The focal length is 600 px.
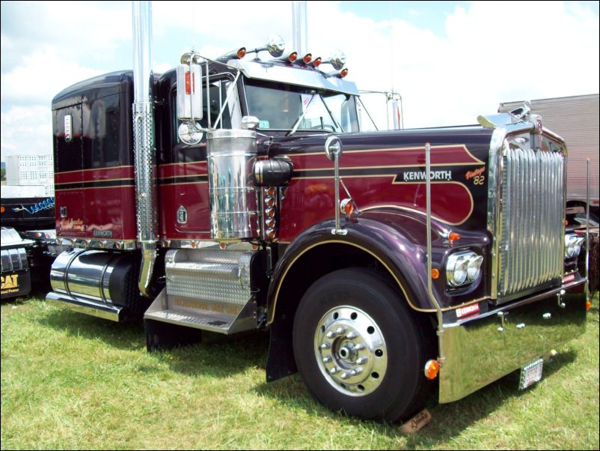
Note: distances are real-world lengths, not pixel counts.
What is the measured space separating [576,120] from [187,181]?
973cm

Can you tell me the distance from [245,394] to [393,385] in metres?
1.36

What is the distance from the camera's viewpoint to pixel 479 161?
405cm

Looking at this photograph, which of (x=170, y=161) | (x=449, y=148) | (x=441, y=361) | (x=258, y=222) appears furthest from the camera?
(x=170, y=161)

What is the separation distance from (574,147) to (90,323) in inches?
402

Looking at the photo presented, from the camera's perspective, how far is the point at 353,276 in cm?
406

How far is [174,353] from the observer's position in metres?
5.94

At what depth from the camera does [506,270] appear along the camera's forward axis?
4086 mm

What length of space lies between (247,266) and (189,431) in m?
1.52

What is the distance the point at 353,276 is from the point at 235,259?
1563 mm

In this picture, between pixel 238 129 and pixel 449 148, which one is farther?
pixel 238 129

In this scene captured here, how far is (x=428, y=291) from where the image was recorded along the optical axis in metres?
3.59

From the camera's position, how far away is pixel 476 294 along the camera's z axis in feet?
12.9

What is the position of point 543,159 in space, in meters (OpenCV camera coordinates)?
(1.83, -0.50, 4.51)

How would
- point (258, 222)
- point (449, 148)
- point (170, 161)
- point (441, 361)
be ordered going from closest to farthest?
1. point (441, 361)
2. point (449, 148)
3. point (258, 222)
4. point (170, 161)

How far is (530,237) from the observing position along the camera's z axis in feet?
14.2

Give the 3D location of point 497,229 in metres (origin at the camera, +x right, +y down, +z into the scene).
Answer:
(1.32, 0.03, 4.02)

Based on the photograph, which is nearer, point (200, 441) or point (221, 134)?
point (200, 441)

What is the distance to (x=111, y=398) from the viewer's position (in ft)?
15.2

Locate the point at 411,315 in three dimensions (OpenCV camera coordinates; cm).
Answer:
(70, 56, 376)

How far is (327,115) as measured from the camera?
580 cm

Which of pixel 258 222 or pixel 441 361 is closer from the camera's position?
pixel 441 361

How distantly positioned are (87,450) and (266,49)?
368cm
